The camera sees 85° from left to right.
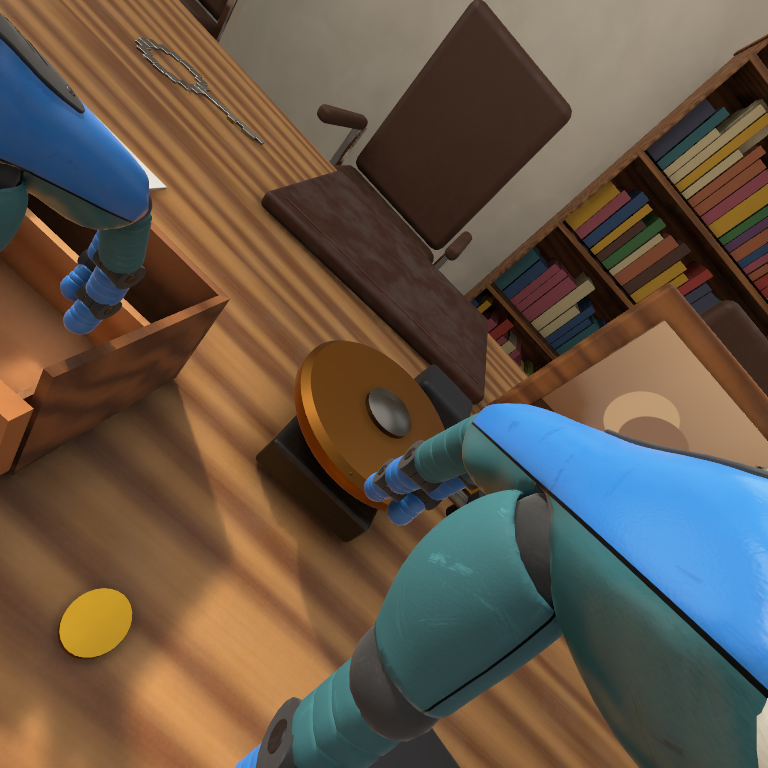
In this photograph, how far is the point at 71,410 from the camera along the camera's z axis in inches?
9.88

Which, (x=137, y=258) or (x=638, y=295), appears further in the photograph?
(x=638, y=295)

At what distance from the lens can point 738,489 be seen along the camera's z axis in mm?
58

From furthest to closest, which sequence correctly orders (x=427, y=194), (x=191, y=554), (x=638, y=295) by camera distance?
(x=638, y=295)
(x=427, y=194)
(x=191, y=554)

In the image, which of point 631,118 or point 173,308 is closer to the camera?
point 173,308

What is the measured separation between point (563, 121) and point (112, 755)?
1926mm

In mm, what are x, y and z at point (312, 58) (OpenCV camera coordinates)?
(-425, -1933, 2482)

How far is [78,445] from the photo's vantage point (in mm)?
295

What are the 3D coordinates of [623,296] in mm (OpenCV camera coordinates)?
(1231, -450, 2148)

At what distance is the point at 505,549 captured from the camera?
0.08 meters

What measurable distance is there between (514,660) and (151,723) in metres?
0.27

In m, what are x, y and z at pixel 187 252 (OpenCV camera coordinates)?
(-0.228, -0.153, 0.485)

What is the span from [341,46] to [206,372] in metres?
2.79

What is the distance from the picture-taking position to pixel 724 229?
1.93m

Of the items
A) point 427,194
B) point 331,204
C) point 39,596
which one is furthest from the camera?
point 427,194

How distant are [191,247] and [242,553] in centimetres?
35.8

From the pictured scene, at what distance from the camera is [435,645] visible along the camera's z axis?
7.9 cm

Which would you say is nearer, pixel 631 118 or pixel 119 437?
pixel 119 437

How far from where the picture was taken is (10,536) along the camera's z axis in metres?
0.24

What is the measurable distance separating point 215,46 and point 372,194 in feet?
2.96

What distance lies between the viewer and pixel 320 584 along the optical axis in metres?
0.36

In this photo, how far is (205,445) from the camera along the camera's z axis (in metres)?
0.36

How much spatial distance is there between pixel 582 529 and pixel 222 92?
3.336 ft
